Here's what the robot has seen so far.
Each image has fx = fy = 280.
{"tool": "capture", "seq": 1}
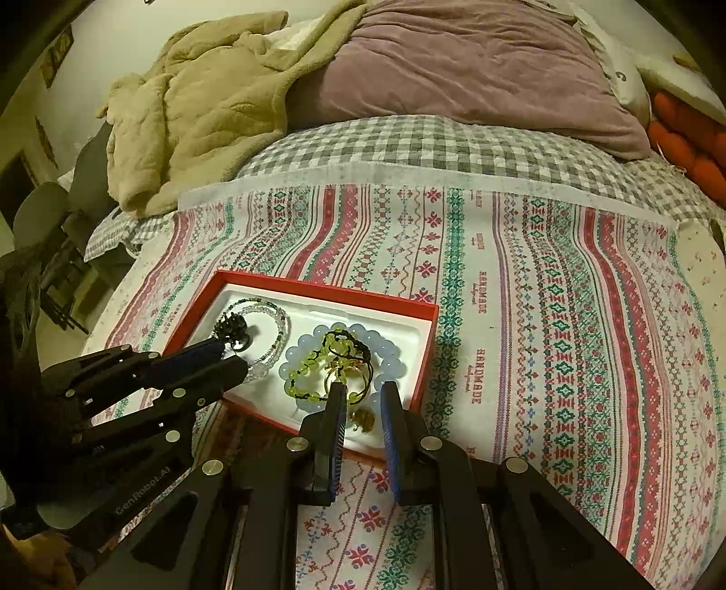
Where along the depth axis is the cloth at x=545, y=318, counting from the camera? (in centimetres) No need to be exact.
19
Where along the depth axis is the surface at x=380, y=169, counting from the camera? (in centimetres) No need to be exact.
29
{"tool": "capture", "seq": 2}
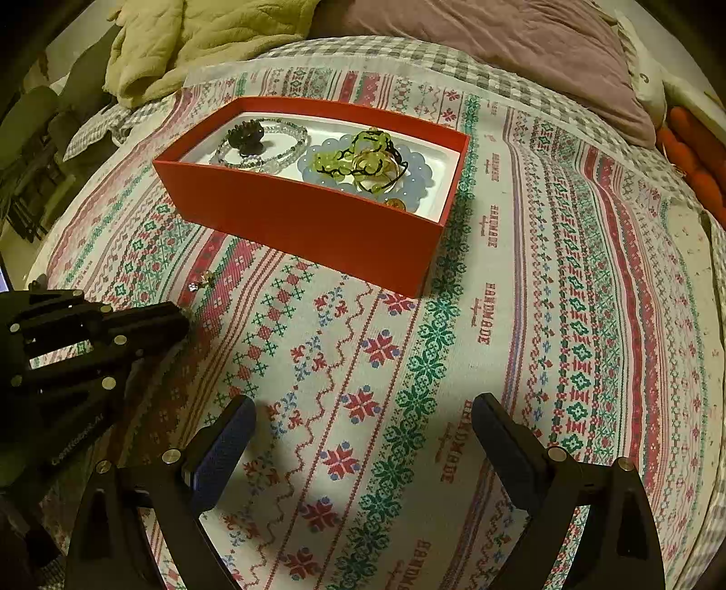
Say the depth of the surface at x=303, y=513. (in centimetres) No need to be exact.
10
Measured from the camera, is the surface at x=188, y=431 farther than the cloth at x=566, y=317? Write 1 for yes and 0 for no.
0
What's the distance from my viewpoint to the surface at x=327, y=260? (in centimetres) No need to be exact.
15
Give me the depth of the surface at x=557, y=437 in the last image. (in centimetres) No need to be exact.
11
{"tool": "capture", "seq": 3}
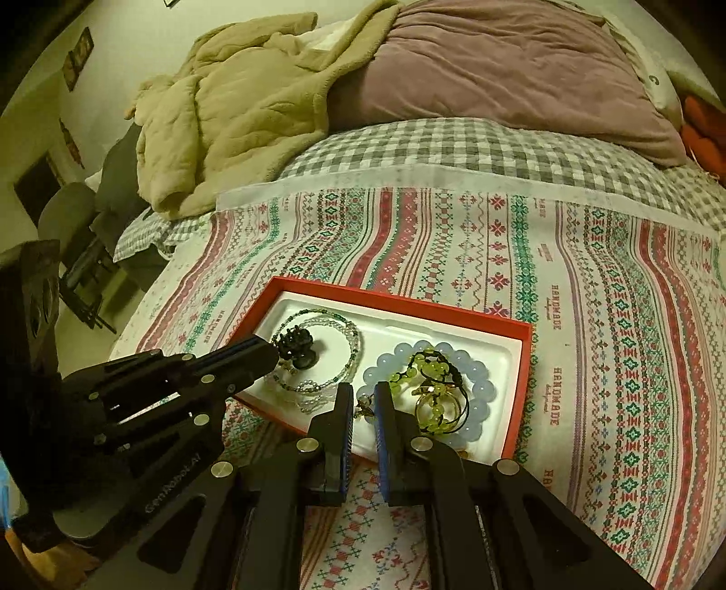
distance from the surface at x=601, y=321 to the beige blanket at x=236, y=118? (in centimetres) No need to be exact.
74
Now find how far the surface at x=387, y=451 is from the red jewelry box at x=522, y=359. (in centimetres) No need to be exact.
10
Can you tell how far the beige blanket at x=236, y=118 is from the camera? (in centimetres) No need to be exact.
47
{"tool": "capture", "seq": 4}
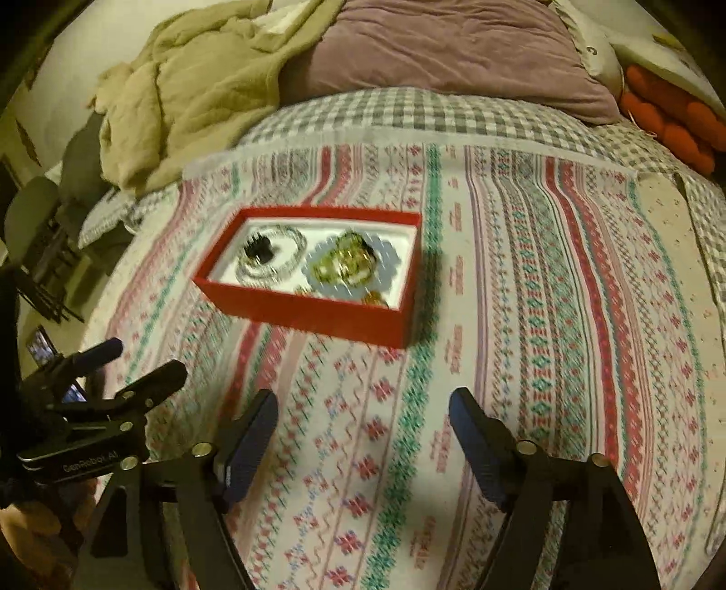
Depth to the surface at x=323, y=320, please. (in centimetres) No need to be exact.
20
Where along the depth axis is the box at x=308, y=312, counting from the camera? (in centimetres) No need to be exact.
20
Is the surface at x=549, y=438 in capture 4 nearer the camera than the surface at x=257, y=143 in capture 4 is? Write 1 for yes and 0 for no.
1
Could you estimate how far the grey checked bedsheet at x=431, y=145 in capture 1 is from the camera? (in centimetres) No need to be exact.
31
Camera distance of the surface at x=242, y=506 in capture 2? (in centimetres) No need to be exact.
10
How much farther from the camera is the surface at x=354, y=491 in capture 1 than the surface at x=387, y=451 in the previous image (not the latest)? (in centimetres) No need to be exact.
7
